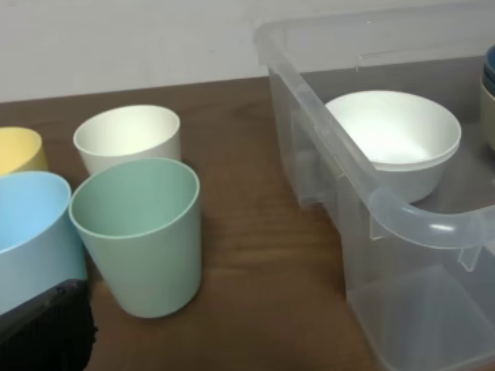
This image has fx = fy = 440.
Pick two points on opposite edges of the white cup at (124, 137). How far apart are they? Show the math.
Real size ~ 7.6 cm
Opposite edges: (76, 146), (179, 128)
Size in pixels = sqrt((179 - 76)**2 + (146 - 128)**2) = 105 px
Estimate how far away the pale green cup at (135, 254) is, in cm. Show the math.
Real size ~ 10.1 cm
Opposite edges: (133, 161), (137, 316)
Size in pixels = sqrt((137 - 133)**2 + (316 - 161)**2) = 155 px
Distance = focal length * real size / size in pixels = 440 * 10.1 / 155 = 28.7 cm
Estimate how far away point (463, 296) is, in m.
0.202
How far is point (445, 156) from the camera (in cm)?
33.4
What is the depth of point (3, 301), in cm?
24.8
